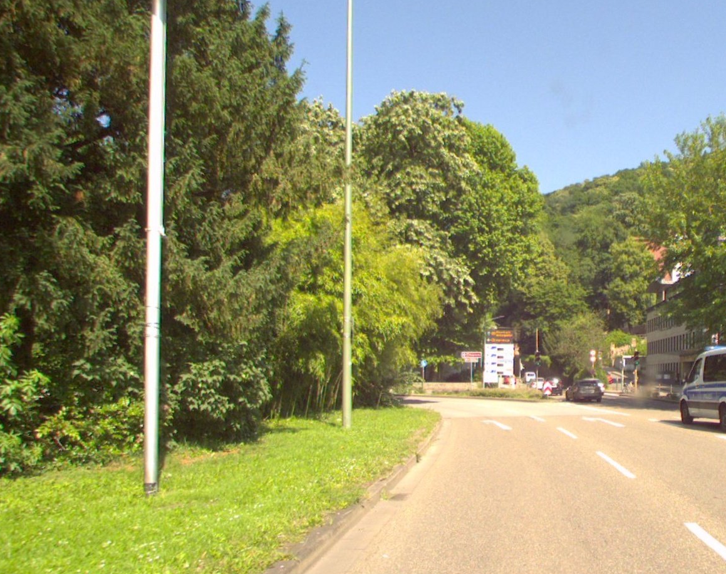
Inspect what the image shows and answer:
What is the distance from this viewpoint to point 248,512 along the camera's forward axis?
604 cm

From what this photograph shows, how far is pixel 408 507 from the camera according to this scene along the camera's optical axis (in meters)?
6.85

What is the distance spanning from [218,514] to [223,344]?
5.15 m

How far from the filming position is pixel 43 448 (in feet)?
32.8

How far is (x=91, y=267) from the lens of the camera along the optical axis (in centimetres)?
952

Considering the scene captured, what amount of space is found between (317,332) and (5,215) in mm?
8544

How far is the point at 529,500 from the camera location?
6970mm

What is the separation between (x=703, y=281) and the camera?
25717 mm

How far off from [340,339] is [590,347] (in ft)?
155

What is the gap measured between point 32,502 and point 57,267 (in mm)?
3020

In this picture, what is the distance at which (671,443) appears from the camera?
11.8m

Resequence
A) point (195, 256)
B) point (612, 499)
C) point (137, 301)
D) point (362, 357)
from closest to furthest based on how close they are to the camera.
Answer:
point (612, 499)
point (137, 301)
point (195, 256)
point (362, 357)

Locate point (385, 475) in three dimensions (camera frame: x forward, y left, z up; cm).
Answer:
(846, -32, -259)

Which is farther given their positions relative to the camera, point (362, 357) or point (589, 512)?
point (362, 357)

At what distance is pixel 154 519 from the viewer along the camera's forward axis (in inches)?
234

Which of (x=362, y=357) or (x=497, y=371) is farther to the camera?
(x=497, y=371)

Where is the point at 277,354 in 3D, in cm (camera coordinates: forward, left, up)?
(1794, 220, -189)

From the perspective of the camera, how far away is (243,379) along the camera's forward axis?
11115 mm

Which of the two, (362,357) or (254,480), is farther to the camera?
(362,357)

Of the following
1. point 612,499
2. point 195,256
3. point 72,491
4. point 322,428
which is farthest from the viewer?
point 322,428

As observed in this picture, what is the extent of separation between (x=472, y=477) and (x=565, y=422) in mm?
11214

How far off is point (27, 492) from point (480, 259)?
2211 inches

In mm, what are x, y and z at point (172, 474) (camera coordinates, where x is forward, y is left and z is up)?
(8039, 2228, -2288)
